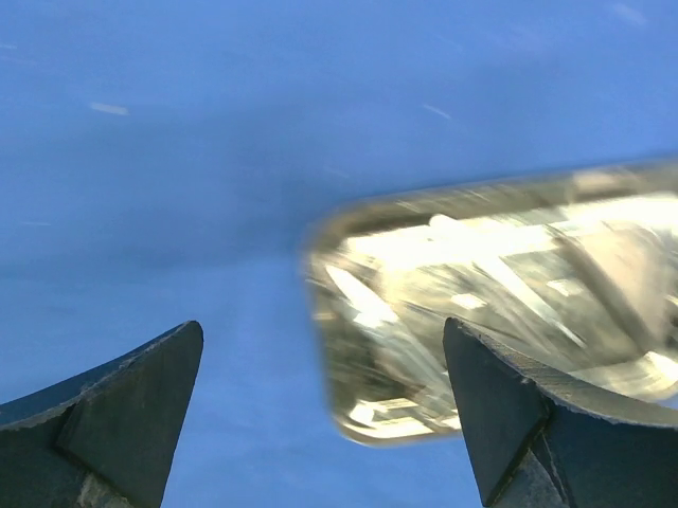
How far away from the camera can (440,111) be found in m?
0.206

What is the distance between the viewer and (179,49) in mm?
191

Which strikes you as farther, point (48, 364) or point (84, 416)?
point (48, 364)

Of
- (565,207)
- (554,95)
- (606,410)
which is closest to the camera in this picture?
(606,410)

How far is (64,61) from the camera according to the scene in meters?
0.190

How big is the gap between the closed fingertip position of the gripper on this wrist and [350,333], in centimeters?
10.6

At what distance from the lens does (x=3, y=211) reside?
0.698ft

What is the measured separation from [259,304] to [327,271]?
4.5 centimetres

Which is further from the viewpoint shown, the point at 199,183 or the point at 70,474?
the point at 199,183

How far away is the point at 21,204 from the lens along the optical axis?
0.212 metres

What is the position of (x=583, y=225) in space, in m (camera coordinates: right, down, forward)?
(0.136, -0.018, 0.235)

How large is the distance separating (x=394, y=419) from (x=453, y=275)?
0.108m

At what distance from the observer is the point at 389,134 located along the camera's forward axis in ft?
0.685

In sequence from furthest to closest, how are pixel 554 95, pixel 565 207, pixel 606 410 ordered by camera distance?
pixel 565 207 > pixel 554 95 > pixel 606 410

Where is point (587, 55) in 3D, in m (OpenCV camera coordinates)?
(0.119, -0.100, 0.202)

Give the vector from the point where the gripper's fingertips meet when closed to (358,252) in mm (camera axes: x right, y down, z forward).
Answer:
(15, -27, 84)

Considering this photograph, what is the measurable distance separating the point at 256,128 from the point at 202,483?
246mm

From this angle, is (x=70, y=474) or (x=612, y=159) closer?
(x=70, y=474)

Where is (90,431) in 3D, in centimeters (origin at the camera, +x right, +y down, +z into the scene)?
(-5.1, 3.4, 8.1)

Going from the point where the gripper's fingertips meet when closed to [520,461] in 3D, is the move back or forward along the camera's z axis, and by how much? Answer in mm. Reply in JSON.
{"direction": "back", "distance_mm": 61}

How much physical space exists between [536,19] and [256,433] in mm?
287

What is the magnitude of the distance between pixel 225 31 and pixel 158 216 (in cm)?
9.8

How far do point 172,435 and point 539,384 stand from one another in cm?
10.1

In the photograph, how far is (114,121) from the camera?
0.656 feet

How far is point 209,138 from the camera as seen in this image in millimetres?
205

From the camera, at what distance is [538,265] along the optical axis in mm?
242

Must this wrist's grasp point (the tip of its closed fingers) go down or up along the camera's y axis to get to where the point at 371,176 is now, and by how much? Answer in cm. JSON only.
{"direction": "up", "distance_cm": 6.7}
